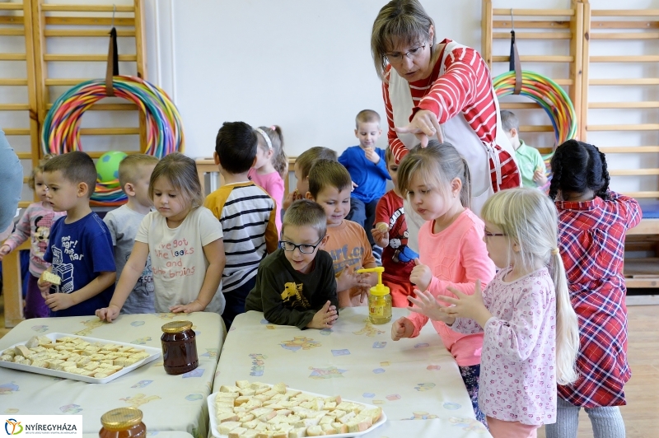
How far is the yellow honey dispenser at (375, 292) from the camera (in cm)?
188.4
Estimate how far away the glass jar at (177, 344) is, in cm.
151.8
